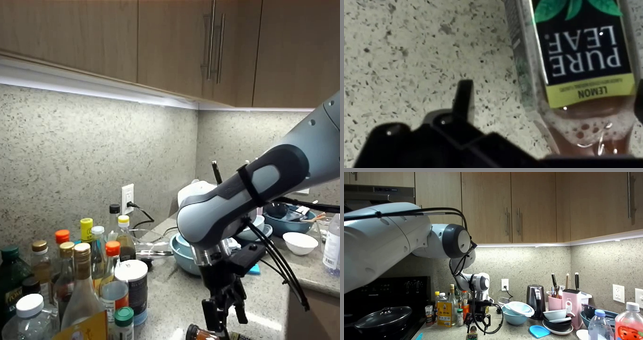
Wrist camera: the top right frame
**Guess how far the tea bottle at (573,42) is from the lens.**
It's 15.7 cm away.

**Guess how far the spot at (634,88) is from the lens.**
It's 15.8 cm away.

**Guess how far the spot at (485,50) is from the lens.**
It's 21.8 cm away.

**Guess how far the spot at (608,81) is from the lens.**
It's 15.7 cm away.

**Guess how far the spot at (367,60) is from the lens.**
It's 21.1 cm away.

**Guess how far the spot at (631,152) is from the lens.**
It's 22.3 cm away.

